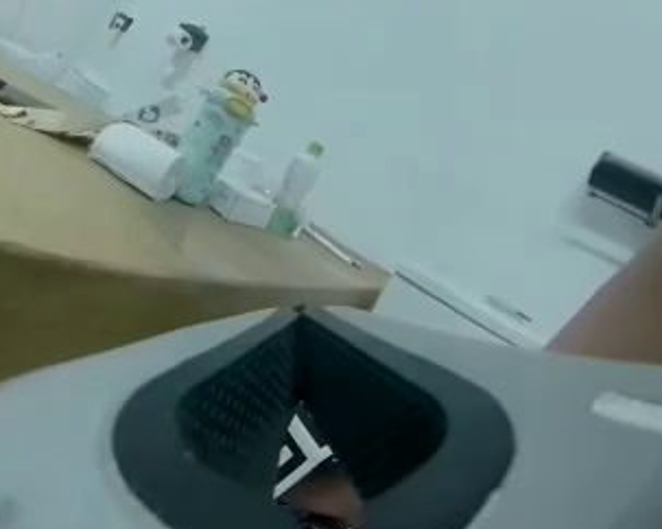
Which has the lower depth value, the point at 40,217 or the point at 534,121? point at 40,217
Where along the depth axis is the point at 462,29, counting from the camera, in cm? 74.5
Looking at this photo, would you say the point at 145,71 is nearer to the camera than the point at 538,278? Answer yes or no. No
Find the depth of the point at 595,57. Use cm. 60.1
